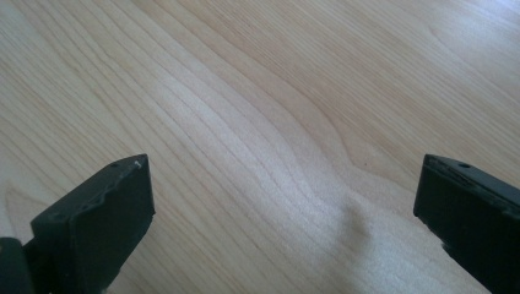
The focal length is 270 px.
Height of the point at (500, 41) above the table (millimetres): 0
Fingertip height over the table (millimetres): 17
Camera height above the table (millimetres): 123
